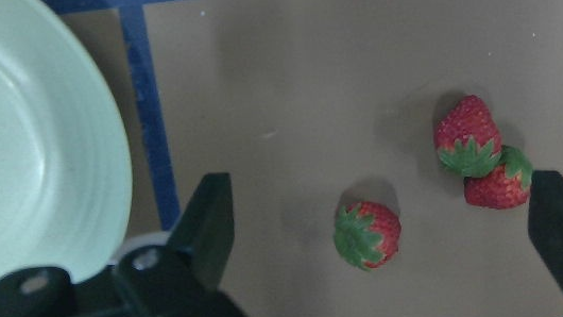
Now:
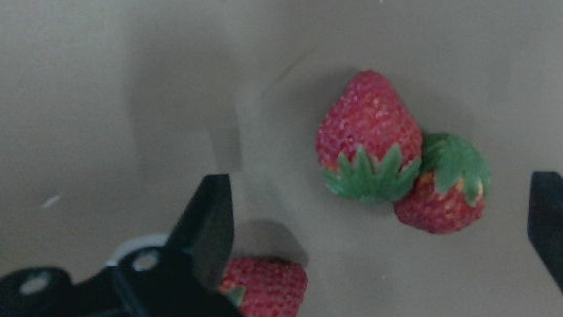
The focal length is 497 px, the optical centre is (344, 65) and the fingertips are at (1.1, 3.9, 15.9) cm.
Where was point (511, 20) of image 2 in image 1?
[561, 83]
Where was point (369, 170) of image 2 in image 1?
[473, 152]
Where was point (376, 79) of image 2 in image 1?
[479, 101]
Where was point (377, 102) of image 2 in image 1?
[481, 114]
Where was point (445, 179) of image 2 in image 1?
[512, 170]
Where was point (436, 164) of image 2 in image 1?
[506, 161]
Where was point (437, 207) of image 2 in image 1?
[501, 188]
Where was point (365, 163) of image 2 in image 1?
[473, 147]
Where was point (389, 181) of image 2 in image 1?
[483, 161]
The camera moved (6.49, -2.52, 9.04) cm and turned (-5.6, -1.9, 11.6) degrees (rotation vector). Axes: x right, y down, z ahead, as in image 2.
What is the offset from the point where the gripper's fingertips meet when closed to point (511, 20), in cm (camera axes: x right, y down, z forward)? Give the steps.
Same point in image 1: (561, 83)
Lens distortion: small
Corrected for the turn = (561, 83) rotated by (5.6, 1.9, -11.6) degrees = (576, -12)
Shift in x = 576 − 511 = 65 px
Pixels from centre = 576 − 344 = 232 px
Depth = (focal length × move right − pixels from centre × move ahead) ÷ shift = (497 × 6.49 − 232 × 9.04) ÷ 65 = (3225.53 − 2097.28) ÷ 65 = 1128.25 ÷ 65 = 17.4 cm
Right of the camera = (x − centre x) × depth ÷ focal length = (511 − 344) × 17.4 ÷ 497 = 5.8 cm
Down from the camera = (y − centre y) × depth ÷ focal length = (20 − 65) × 17.4 ÷ 497 = -1.6 cm
From the fingertips = (right, down, depth) − fingertips = (5.8, -1.6, 17.4) − (1.1, 3.9, 15.9) = (4.7, -5.5, 1.5) cm
Between the fingers? no
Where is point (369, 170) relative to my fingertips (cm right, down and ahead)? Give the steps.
Same point in image 1: (473, 152)
Lens distortion: small
Corrected for the turn = (473, 152) rotated by (5.6, 1.9, -11.6) degrees = (499, 74)
Shift in x = 499 − 369 = 130 px
Pixels from centre = 499 − 344 = 155 px
Depth = (focal length × move right − pixels from centre × move ahead) ÷ shift = (497 × 6.49 − 155 × 9.04) ÷ 130 = (3225.53 − 1401.2) ÷ 130 = 1824.33 ÷ 130 = 14.0 cm
Right of the camera = (x − centre x) × depth ÷ focal length = (369 − 344) × 14.0 ÷ 497 = 0.7 cm
Down from the camera = (y − centre y) × depth ÷ focal length = (170 − 65) × 14.0 ÷ 497 = 3.0 cm
From the fingertips = (right, down, depth) − fingertips = (0.7, 3.0, 14.0) − (1.1, 3.9, 15.9) = (-0.4, -0.9, -1.9) cm
Between the fingers? maybe
